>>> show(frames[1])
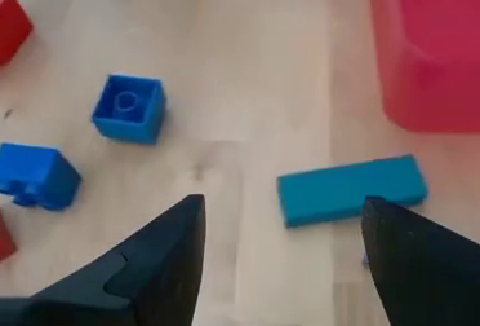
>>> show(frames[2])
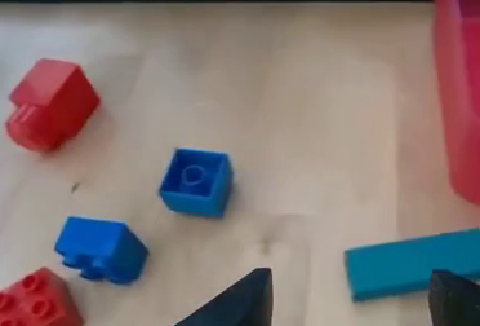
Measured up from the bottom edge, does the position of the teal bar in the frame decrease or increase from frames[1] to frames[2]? decrease
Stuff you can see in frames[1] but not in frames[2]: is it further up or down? down
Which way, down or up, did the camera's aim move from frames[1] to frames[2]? up
